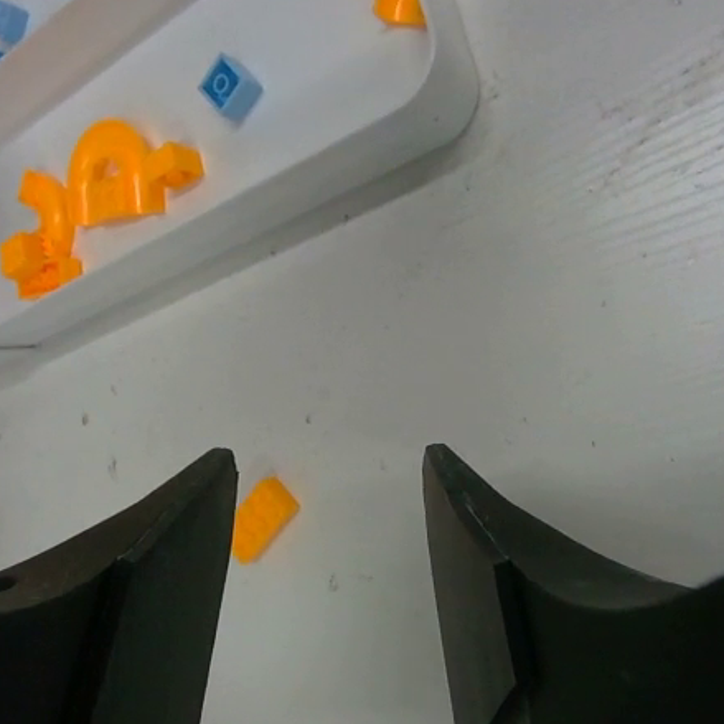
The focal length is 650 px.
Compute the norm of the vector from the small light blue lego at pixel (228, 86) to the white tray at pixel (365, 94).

51 millimetres

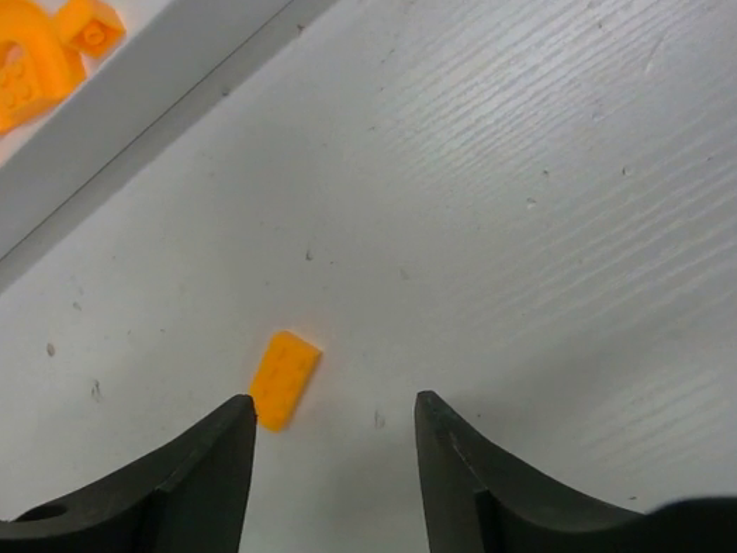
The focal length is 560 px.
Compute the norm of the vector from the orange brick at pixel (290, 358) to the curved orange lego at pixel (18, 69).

144 millimetres

